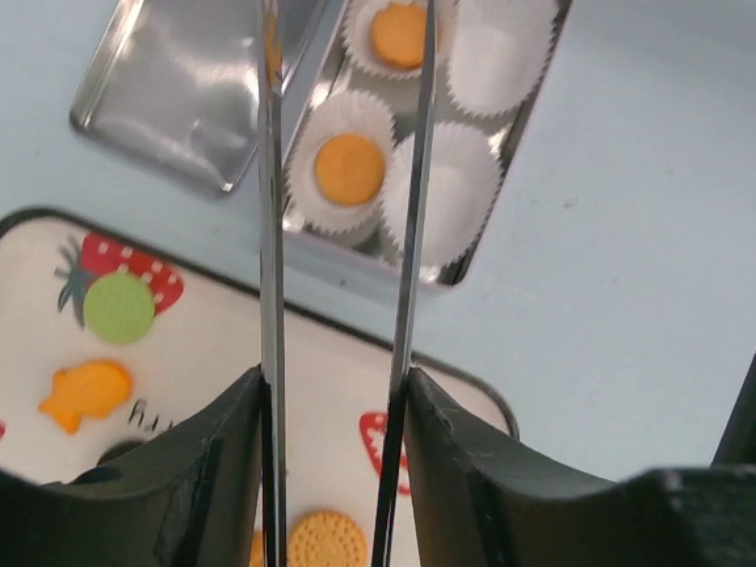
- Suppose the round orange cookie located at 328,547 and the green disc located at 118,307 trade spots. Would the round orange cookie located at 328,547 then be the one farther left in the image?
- Yes.
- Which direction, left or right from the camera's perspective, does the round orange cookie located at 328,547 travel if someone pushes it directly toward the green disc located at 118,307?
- Left.
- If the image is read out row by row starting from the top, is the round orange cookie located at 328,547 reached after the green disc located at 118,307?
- Yes.
